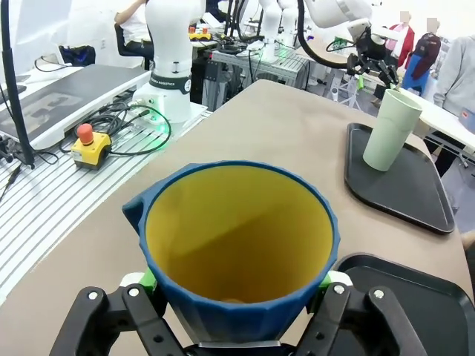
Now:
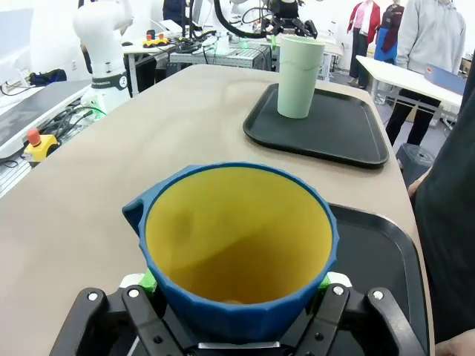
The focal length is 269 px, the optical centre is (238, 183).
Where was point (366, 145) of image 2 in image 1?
[436, 208]
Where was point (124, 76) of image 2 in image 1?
[189, 79]
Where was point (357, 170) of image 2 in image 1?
[434, 236]
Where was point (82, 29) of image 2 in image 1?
[157, 19]
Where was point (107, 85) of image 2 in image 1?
[171, 87]
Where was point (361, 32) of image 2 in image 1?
[392, 54]
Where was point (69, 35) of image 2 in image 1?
[102, 12]
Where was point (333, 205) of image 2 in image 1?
[429, 275]
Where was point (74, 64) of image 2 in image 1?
[103, 42]
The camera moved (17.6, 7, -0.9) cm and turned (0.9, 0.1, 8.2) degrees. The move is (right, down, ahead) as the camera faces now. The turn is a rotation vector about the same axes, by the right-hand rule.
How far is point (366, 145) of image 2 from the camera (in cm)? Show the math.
In image 1: (436, 208)
Lens distortion: too large to triangulate
Estimated depth: about 45.8 cm
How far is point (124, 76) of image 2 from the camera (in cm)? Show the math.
In image 1: (189, 79)
Lens distortion: too large to triangulate
Estimated depth: about 75.9 cm
